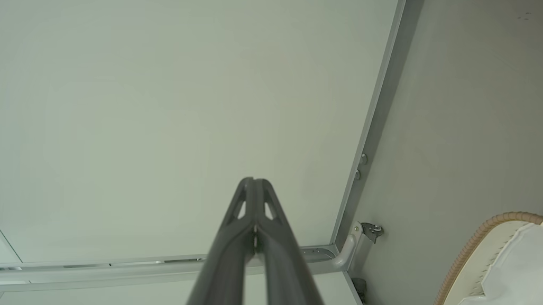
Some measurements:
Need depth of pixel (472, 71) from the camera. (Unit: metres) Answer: 0.535 metres
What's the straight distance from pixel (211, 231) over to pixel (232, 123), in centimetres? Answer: 39.9 centimetres
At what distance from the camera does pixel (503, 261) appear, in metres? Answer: 0.382 metres
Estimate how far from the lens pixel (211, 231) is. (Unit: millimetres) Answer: 864 millimetres
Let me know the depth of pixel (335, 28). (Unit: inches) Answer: 24.9 inches
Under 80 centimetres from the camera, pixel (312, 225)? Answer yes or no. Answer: no
